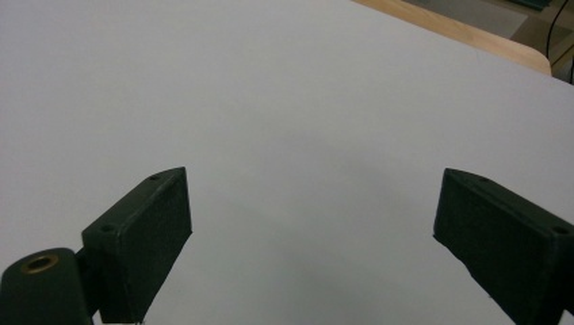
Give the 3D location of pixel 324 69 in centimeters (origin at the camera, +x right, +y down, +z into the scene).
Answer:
(3.1, -7.6, 24.1)

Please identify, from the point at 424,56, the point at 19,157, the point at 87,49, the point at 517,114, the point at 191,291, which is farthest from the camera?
the point at 424,56

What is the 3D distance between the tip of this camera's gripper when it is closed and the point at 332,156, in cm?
8.0

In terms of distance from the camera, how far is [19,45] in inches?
8.34

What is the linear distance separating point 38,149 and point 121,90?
6.1cm

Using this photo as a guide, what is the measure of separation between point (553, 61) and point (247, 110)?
1.35 m

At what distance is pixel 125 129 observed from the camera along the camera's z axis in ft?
0.59

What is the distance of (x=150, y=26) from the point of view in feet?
0.81

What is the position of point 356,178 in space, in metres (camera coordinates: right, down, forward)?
(0.043, 0.010, 0.181)

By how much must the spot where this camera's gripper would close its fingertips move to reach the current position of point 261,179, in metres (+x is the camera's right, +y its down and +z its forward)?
(-0.023, 0.004, 0.060)

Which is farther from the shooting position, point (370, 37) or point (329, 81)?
point (370, 37)

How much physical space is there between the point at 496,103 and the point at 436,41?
0.09 metres

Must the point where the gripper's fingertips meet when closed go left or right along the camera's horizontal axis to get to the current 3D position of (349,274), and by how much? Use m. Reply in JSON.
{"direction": "right", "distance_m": 0.023}

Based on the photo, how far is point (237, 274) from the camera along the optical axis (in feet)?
0.46

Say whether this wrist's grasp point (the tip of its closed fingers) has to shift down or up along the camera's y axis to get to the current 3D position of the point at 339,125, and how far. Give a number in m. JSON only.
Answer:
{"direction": "up", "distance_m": 0.032}

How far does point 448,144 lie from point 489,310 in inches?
4.30

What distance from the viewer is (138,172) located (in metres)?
0.16

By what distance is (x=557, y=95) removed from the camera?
0.868 feet

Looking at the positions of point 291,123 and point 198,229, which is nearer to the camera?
point 198,229

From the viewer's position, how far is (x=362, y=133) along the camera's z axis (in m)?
0.20

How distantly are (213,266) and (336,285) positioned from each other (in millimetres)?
60

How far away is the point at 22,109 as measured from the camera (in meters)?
0.18

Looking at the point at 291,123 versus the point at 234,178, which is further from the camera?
the point at 291,123

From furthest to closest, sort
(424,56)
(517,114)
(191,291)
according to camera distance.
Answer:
(424,56) > (517,114) > (191,291)

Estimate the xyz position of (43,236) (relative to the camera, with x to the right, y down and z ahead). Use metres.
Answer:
(-0.115, 0.035, 0.138)

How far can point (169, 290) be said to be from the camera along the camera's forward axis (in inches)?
5.17
